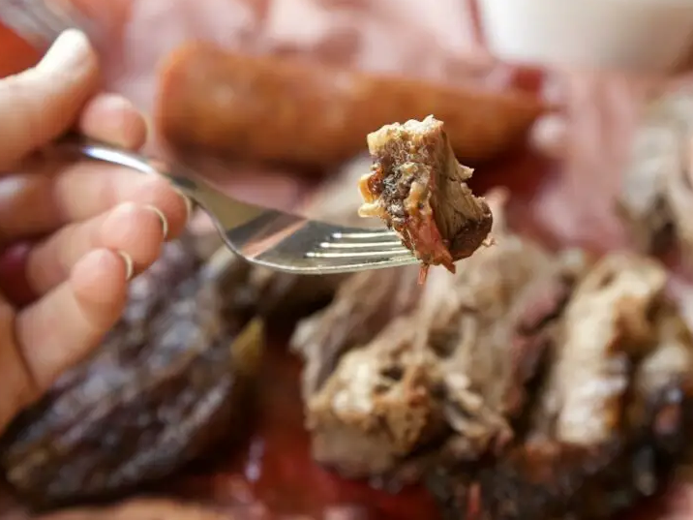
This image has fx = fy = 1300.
* **the sliced meat @ column 424, row 360 measured width:** 73 mm
* **the charred meat crust @ column 135, row 395 width:** 49 mm
* **the charred meat crust @ column 135, row 395 z-depth:** 436 mm
* **Euclidean distance the fork @ column 263, row 223 to the charred meat crust @ column 135, row 395:** 86 mm
* **the fork handle @ column 135, row 164 distance from the sliced meat @ column 424, row 360:** 114 mm
